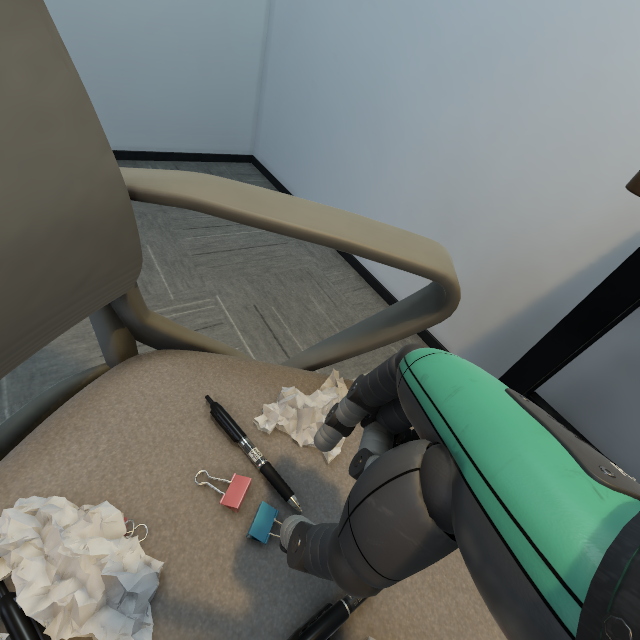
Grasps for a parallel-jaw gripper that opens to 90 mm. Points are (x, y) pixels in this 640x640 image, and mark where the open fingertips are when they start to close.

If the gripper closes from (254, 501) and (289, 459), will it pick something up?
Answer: No

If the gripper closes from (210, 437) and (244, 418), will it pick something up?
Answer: Yes

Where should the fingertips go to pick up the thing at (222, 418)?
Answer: [[240, 463], [259, 438]]

